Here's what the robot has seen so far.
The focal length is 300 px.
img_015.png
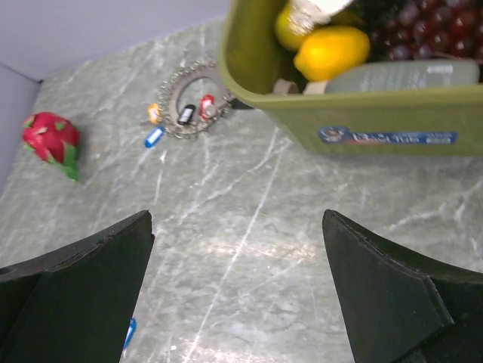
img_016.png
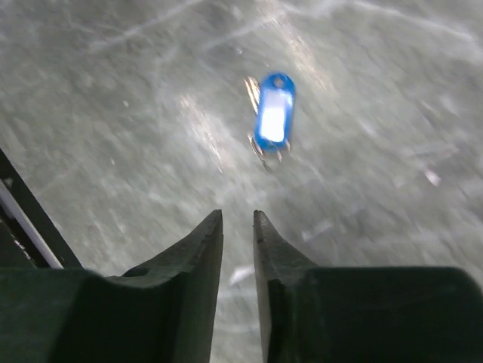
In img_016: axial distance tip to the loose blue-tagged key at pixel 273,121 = 3 in
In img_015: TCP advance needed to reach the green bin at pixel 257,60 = 9 in
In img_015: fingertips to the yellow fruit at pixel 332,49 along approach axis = 10 in
